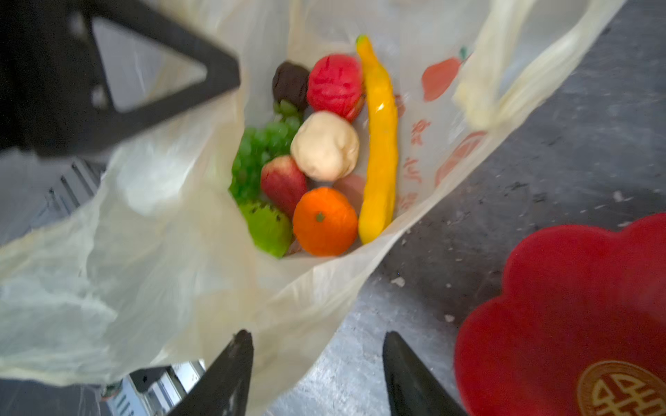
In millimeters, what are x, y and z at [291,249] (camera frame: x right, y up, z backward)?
(-31, -44, -259)

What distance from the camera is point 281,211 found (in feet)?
0.885

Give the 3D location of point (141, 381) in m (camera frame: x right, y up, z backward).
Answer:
(-0.211, -0.193, -0.276)

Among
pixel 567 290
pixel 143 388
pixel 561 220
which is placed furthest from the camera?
pixel 143 388

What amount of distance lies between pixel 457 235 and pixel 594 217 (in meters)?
0.114

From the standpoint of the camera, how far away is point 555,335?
0.636ft

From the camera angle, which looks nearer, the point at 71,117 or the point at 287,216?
the point at 71,117

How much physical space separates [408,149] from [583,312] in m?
0.200

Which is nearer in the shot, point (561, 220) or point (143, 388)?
point (561, 220)

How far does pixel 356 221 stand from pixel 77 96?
20.0 centimetres

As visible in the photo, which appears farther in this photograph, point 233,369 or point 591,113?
point 591,113

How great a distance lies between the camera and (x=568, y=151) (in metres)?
0.230

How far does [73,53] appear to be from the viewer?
0.273ft

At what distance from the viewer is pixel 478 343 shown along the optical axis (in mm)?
176

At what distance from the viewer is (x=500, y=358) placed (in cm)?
18.8

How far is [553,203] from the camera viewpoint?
0.728 ft

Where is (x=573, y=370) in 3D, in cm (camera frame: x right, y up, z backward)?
(20.5, -12.2, -18.7)

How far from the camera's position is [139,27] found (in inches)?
3.80

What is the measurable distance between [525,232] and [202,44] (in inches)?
11.50

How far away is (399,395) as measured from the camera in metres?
0.078

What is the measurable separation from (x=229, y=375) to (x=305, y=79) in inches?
11.29

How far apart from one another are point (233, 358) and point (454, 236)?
0.762 feet

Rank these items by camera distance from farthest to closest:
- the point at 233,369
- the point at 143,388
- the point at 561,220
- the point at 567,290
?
the point at 143,388 → the point at 561,220 → the point at 567,290 → the point at 233,369
